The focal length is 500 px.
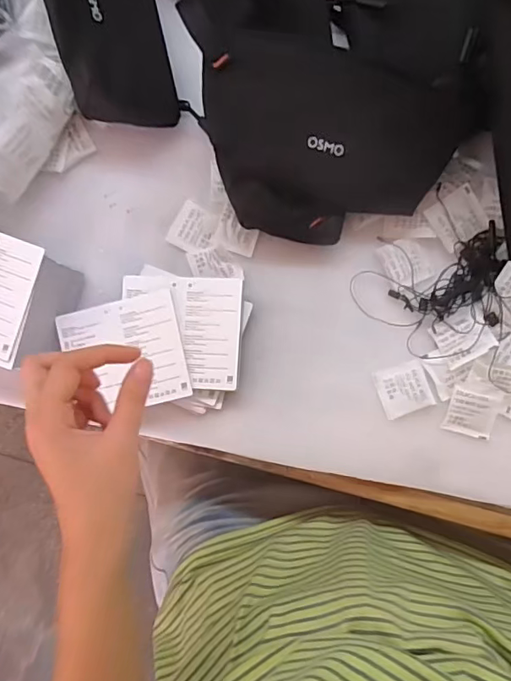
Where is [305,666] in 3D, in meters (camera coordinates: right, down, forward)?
(0.029, 0.189, 0.263)

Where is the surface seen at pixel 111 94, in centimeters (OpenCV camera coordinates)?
(-11.0, -18.6, 43.8)

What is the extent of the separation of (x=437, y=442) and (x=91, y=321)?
299 mm

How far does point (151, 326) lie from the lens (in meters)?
0.42

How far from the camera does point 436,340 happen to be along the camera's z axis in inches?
15.70

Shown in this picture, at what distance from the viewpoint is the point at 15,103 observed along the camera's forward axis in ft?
1.51

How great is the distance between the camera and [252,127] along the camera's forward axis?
1.266 ft

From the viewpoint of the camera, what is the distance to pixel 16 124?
1.503ft

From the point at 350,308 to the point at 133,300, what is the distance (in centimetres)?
17.8

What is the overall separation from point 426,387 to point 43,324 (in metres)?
0.31

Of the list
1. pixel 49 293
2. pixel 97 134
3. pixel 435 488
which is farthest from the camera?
pixel 97 134

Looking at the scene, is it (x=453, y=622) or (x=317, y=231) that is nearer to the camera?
(x=453, y=622)

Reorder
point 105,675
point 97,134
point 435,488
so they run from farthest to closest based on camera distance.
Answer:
point 97,134, point 435,488, point 105,675

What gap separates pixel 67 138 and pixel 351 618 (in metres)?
0.46

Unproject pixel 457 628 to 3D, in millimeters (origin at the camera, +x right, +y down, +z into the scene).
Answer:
(140, 198, 310)

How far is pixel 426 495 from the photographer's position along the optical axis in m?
0.39

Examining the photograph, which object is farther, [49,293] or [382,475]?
[49,293]

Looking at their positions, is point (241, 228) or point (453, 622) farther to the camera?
point (241, 228)

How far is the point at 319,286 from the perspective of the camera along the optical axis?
0.42 m

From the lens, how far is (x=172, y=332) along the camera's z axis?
16.54 inches

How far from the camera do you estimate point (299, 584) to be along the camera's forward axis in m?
0.36

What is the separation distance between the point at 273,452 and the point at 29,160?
1.060 ft

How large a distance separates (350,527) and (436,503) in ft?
0.25
